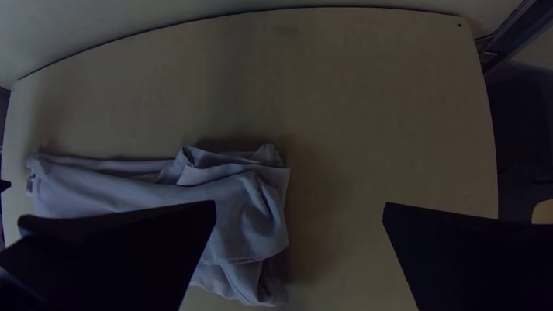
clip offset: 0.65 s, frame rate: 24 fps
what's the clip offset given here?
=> 0.65 s
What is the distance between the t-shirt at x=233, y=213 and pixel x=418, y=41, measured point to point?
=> I'd say 0.354 m.
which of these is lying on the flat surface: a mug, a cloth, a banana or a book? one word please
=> cloth
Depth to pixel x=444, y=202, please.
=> 0.303 m.
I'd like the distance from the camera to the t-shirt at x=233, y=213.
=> I'd say 0.298 m.
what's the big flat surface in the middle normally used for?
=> it's a tabletop, normally used for putting things on or working at.
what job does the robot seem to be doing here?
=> probably folding or handling fabric
